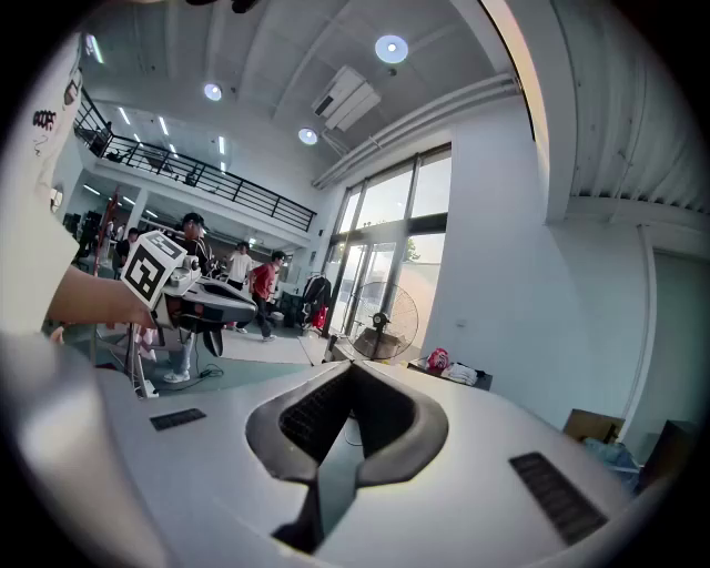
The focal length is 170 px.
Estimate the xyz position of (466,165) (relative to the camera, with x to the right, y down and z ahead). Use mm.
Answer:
(1605, -1646, 1861)

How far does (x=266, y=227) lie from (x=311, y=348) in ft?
12.840

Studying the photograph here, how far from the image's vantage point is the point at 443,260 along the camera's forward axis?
192.5 centimetres

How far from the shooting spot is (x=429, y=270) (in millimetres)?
2410

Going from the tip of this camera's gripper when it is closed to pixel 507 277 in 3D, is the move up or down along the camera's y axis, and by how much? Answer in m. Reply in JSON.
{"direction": "up", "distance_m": 0.078}

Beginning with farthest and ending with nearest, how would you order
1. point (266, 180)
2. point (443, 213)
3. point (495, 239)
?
point (266, 180), point (443, 213), point (495, 239)

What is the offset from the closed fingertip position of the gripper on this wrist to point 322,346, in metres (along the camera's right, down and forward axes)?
(-0.654, 1.304, 3.154)

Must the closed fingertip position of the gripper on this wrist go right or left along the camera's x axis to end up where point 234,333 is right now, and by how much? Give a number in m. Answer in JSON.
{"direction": "left", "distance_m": 2.164}

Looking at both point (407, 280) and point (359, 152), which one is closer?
point (407, 280)

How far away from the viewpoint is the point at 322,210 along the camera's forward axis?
5.377 meters

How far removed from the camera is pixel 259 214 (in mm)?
4509

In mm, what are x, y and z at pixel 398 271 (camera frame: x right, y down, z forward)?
(761, -158, 2826)

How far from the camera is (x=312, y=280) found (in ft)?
12.725

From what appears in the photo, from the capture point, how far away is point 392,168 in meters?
3.643

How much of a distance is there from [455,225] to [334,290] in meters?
2.960

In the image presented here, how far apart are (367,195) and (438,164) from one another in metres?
1.986

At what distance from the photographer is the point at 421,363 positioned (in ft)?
3.919

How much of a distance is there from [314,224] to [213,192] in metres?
3.368

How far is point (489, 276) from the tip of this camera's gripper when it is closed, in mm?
1967

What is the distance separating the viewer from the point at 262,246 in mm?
6401

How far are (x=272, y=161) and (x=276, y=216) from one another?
188.3 centimetres

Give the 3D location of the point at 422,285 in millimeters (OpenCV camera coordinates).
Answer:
(1030, 81, 2451)

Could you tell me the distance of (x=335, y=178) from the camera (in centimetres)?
484.4

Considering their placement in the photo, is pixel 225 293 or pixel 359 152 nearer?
pixel 225 293

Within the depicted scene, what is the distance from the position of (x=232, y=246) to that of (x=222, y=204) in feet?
11.436

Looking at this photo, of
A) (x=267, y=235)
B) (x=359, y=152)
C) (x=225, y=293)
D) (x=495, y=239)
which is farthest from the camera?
(x=267, y=235)

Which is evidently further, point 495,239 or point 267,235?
point 267,235
